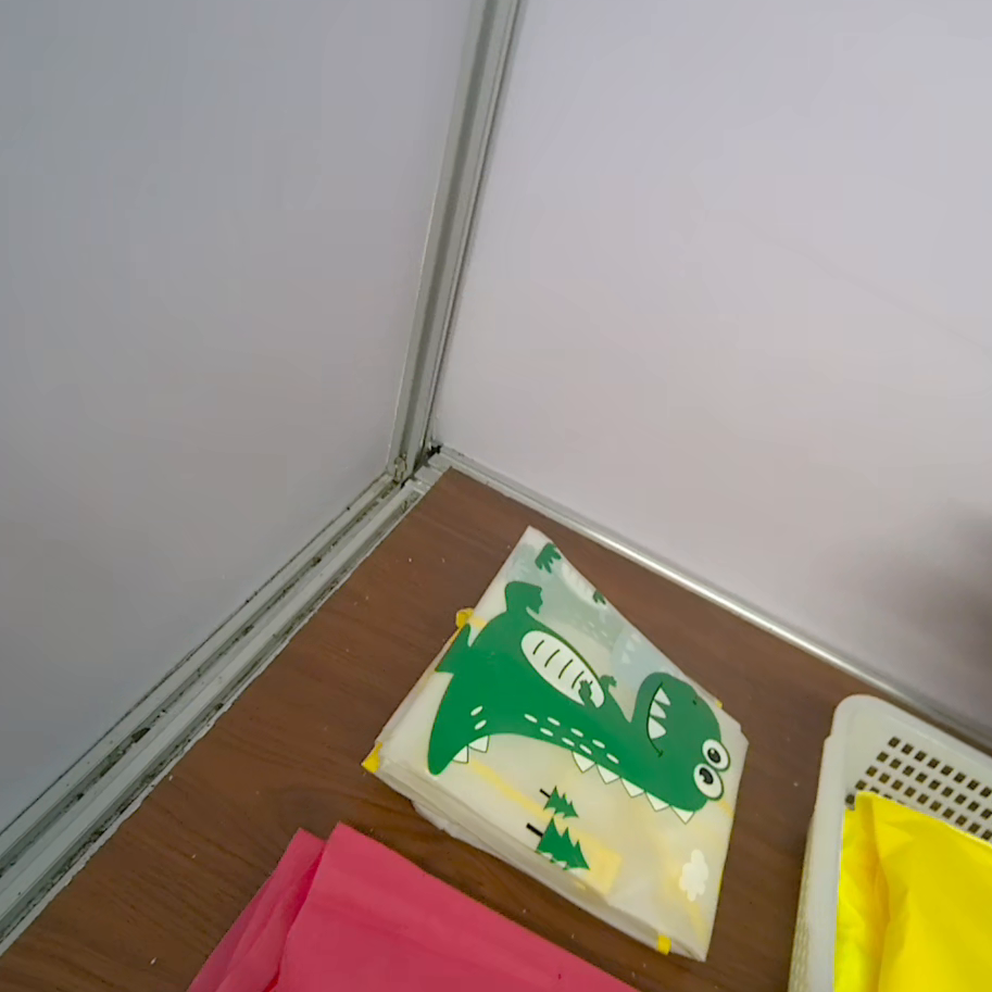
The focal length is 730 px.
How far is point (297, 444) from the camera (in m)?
0.551
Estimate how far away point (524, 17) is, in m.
0.552
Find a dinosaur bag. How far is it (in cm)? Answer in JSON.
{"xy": [554, 745], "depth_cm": 47.4}
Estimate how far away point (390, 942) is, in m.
0.369
